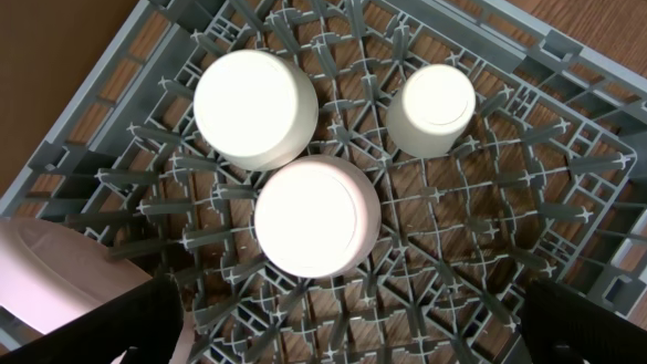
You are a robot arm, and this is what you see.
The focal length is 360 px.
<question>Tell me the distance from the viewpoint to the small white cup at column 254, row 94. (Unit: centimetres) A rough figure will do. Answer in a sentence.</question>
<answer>The camera's distance to the small white cup at column 254, row 94 comes out to 32 cm.</answer>
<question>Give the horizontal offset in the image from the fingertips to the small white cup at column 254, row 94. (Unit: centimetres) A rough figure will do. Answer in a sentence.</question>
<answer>The left/right gap between the gripper fingers and the small white cup at column 254, row 94 measures 9 cm left.</answer>
